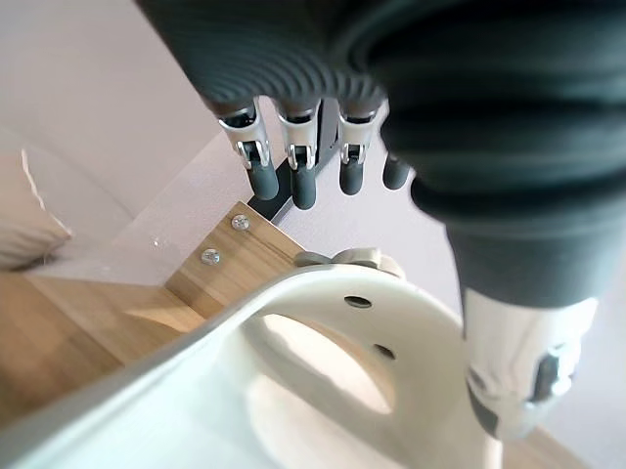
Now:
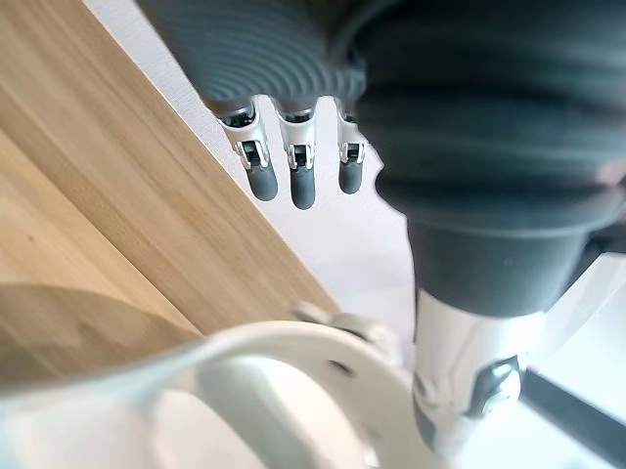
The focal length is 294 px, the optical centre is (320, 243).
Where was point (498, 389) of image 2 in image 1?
on the gripper
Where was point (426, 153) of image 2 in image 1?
on the gripper
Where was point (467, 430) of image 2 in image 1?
on the gripper
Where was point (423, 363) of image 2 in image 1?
on the gripper
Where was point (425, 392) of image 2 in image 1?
on the gripper
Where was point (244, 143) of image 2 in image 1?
on the gripper
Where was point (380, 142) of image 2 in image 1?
on the gripper
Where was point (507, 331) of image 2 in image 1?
on the gripper
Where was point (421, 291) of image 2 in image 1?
on the gripper
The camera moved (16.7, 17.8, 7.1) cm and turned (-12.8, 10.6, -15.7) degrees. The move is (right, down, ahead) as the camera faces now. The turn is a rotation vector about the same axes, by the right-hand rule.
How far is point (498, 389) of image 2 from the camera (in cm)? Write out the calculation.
Same point in image 1: it moves with the camera, so can't triangulate
Estimated depth ≈ 7.7 cm
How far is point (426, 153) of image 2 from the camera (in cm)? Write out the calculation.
Same point in image 1: it moves with the camera, so can't triangulate
Estimated depth ≈ 5.6 cm
